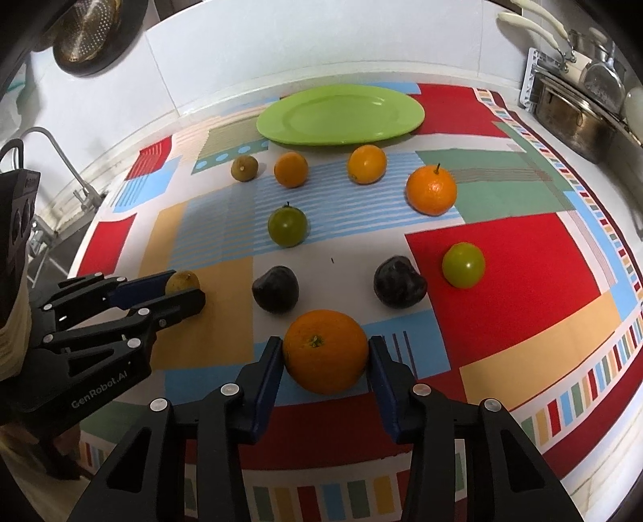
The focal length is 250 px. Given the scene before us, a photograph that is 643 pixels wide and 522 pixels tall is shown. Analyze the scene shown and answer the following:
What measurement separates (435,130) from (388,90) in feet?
0.382

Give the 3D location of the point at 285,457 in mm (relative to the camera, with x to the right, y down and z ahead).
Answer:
(-21, 99, 108)

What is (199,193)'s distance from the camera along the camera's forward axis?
0.237m

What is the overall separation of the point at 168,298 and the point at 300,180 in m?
0.144

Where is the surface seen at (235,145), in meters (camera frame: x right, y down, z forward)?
(-0.121, -0.177, 0.285)

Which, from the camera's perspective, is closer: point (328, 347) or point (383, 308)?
point (328, 347)

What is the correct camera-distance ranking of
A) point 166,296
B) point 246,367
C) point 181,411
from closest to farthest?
point 181,411 < point 246,367 < point 166,296

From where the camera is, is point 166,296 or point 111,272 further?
point 111,272

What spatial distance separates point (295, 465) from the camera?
0.105 m

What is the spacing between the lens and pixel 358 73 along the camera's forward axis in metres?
0.309

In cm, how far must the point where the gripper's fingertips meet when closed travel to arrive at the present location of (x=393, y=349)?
3.8

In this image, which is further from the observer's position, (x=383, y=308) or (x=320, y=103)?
(x=320, y=103)

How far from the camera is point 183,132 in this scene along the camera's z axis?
328mm

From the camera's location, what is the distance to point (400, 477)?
0.310 feet

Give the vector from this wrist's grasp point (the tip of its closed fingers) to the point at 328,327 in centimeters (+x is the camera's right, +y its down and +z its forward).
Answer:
(0.1, -1.4, -2.3)

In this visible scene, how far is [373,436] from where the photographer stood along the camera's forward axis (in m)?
0.109

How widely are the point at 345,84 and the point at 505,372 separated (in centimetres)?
44.5

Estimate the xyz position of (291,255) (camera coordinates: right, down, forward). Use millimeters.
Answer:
(-24, -15, 175)

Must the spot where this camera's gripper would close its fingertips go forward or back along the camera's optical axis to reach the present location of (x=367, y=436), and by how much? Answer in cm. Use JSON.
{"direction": "back", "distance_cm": 1.9}

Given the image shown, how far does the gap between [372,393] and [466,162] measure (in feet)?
0.793

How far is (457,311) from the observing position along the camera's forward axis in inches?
5.43

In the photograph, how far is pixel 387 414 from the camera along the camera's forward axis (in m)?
0.073

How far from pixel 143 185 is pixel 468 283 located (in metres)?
0.420

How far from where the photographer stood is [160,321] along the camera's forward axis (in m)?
0.114

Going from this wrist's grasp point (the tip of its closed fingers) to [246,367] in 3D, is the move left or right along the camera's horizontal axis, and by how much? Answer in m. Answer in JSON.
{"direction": "left", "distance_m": 0.032}

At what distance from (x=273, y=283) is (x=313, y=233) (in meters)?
0.061

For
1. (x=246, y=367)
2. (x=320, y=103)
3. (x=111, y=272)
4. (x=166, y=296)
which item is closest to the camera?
(x=246, y=367)
